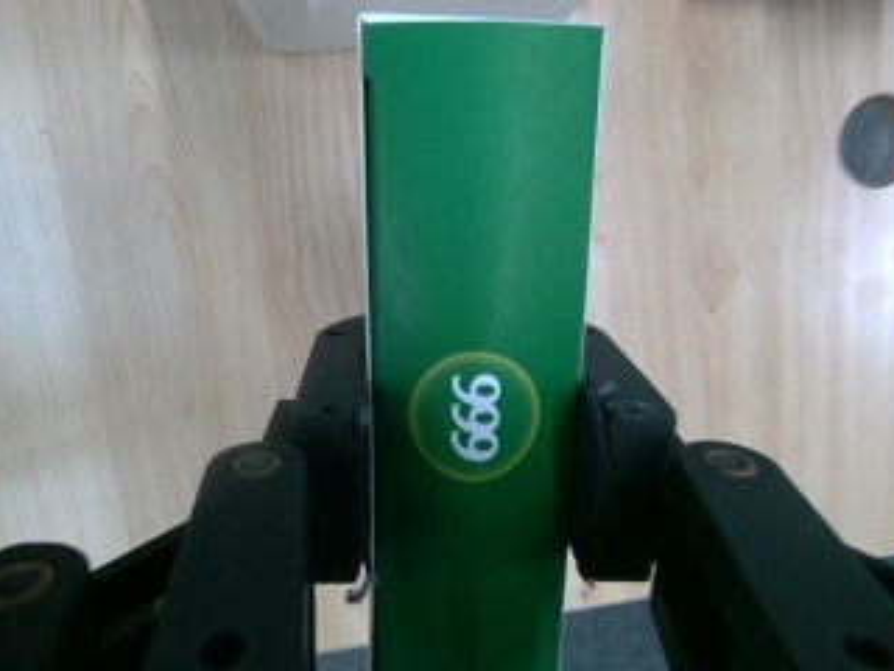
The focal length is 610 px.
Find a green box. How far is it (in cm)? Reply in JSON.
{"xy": [479, 88], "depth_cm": 7.3}
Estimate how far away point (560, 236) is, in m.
0.077
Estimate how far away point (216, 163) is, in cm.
29.9
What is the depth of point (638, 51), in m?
0.309
